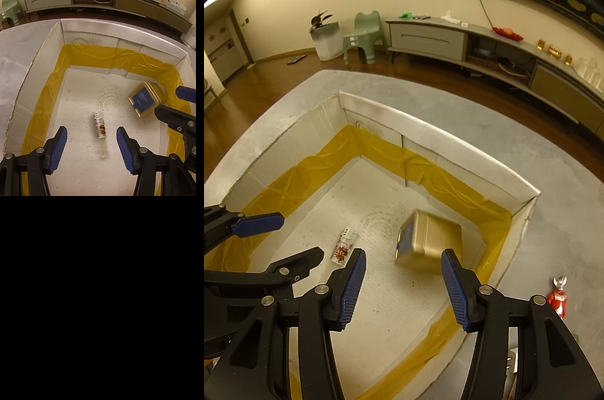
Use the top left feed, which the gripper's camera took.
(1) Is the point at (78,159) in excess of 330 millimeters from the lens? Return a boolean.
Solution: false
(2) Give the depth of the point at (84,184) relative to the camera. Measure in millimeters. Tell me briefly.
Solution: Seen from the camera, the point at (84,184) lies at a depth of 154 millimeters.
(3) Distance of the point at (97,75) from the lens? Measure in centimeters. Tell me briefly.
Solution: In camera coordinates, the point at (97,75) has a depth of 23.4 centimeters.
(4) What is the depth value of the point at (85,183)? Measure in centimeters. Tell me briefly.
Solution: The distance between the lens and the point at (85,183) is 15.4 centimeters.
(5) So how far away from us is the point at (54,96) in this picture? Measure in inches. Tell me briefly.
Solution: The depth of the point at (54,96) is 6.8 inches.
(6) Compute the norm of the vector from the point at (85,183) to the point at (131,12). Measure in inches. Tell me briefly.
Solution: Measured point to point, the point at (85,183) and the point at (131,12) are 60.4 inches apart.
